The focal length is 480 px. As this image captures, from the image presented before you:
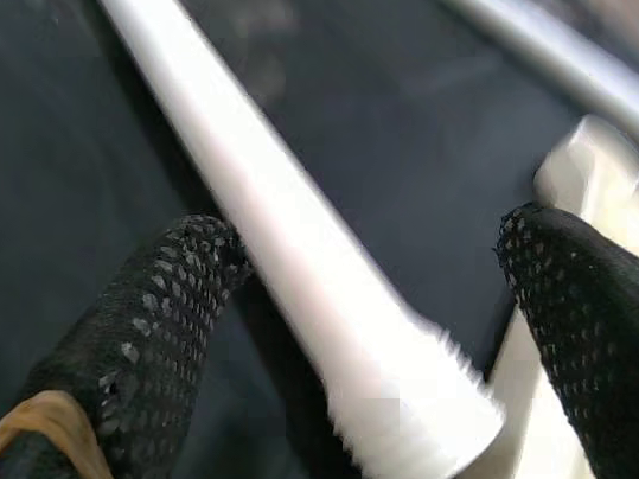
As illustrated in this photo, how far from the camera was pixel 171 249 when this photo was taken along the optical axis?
0.082m

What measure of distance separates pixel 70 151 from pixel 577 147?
304 mm

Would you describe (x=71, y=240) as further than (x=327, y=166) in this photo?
No

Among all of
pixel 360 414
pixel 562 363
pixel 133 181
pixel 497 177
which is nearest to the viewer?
pixel 562 363

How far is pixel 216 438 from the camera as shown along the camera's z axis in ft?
0.535

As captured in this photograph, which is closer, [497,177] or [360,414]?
[360,414]

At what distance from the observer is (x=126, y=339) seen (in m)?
0.063

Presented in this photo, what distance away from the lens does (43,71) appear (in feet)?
0.719

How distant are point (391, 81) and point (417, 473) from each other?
0.278 m

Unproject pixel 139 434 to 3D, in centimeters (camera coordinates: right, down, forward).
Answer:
(-2.3, 2.5, 6.3)

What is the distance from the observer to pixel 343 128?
291 mm

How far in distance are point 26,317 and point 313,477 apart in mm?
111

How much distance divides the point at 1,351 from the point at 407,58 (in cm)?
33.5

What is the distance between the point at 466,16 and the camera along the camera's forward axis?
470mm

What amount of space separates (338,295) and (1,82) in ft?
0.576

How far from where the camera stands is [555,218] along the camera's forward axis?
86mm

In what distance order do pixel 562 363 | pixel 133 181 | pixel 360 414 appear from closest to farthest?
pixel 562 363 → pixel 360 414 → pixel 133 181

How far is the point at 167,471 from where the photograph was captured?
70mm

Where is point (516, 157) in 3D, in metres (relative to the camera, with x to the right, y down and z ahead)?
(0.150, -0.063, 0.360)

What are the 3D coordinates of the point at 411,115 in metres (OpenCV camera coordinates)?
(0.065, -0.087, 0.331)

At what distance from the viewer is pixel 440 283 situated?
251 millimetres

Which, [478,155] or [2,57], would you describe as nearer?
[2,57]

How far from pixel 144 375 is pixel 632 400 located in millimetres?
64
